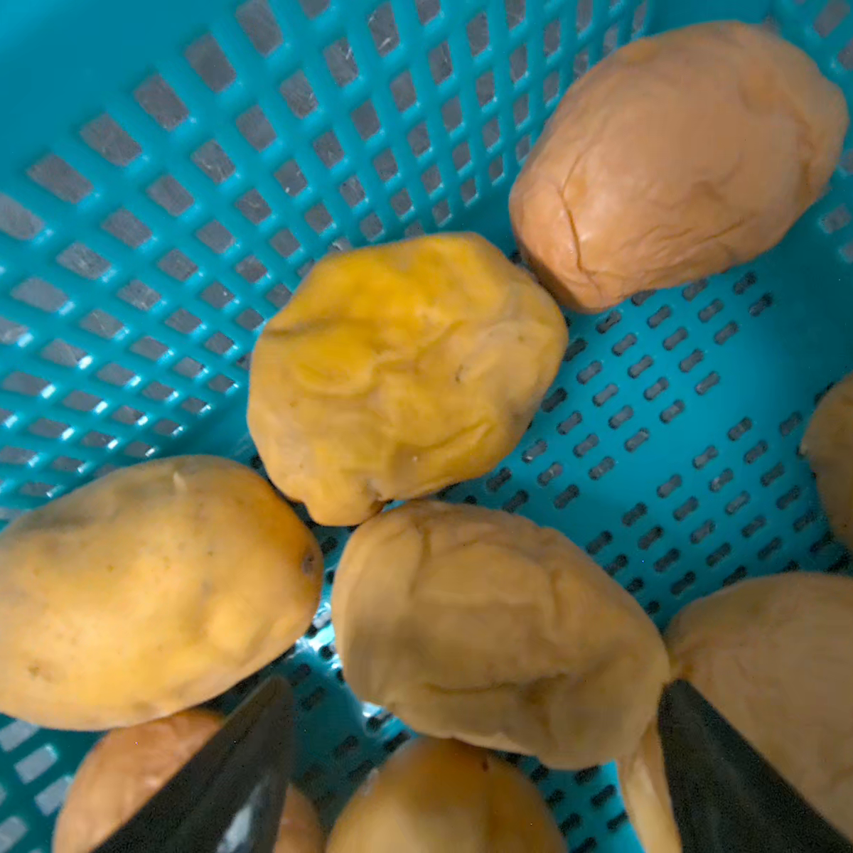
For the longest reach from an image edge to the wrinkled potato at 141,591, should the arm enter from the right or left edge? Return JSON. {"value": "right"}
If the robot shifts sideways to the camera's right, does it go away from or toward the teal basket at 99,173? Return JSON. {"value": "away from"}
